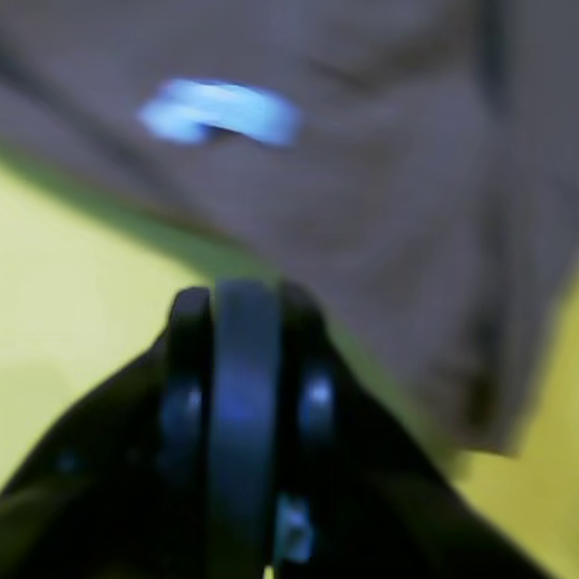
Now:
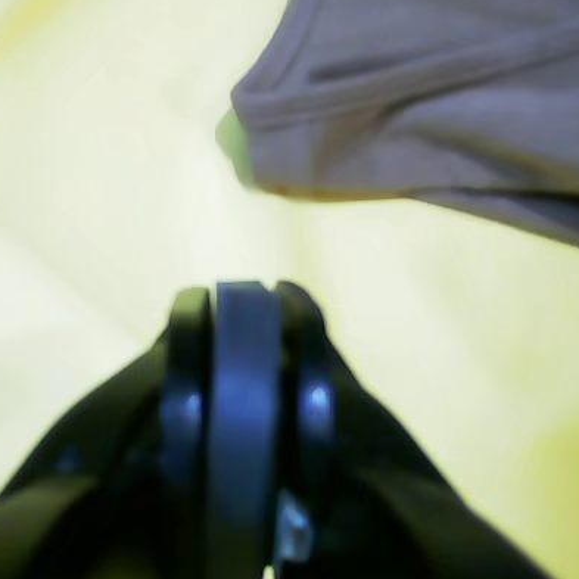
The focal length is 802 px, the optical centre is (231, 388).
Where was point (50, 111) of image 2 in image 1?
out of view
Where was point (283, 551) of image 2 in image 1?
on the gripper
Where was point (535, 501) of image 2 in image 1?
hidden
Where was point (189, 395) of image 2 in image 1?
on the gripper
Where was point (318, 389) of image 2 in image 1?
on the gripper
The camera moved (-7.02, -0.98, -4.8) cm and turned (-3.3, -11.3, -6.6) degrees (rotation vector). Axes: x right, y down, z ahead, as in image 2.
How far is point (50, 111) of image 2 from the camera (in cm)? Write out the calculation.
Same point in image 1: out of view, so can't triangulate
Depth ≈ 24.2 cm
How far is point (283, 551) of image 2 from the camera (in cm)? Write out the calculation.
Same point in image 1: it moves with the camera, so can't triangulate
Depth ≈ 10.2 cm
